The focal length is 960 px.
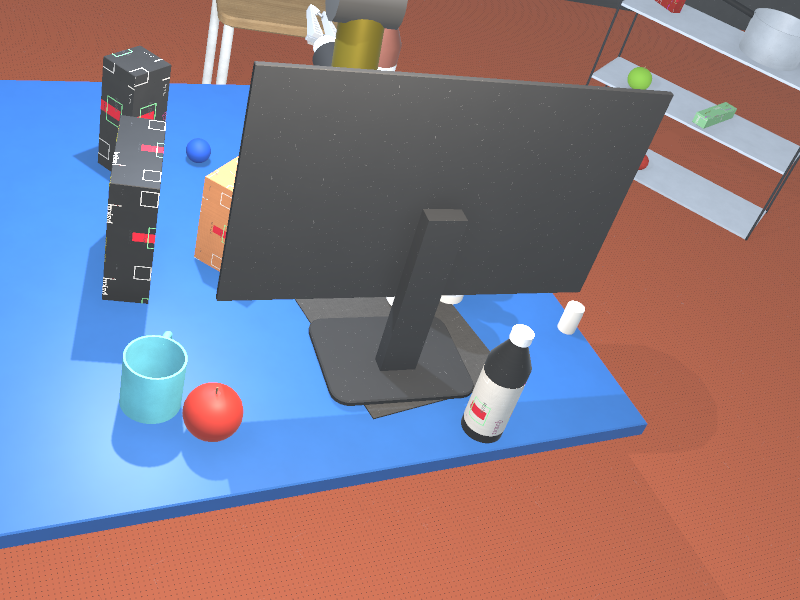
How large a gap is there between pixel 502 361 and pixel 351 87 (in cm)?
41.1

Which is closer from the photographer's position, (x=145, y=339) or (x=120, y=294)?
(x=145, y=339)

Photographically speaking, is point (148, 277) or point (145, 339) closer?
point (145, 339)

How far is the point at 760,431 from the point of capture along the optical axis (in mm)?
2511

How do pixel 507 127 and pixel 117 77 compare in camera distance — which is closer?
pixel 507 127

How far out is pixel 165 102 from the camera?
1549 mm

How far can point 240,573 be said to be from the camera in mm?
1821

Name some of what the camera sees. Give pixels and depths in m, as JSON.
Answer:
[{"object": "ball", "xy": [198, 150], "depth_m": 1.643}, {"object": "cylinder", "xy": [571, 317], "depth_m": 1.540}]

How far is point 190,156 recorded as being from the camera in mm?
1650

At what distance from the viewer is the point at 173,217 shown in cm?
154.2

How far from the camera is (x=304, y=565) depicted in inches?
73.55

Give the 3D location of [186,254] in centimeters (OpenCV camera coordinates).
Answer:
(-32.9, -7.0, 148.1)

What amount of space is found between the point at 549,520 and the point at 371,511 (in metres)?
0.402

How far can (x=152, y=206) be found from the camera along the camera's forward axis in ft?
4.158

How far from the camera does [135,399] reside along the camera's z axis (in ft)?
3.900

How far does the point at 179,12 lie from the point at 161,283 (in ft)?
7.755

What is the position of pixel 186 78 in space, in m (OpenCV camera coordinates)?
(-0.702, -0.728, 3.157)

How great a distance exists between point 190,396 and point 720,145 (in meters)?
3.079
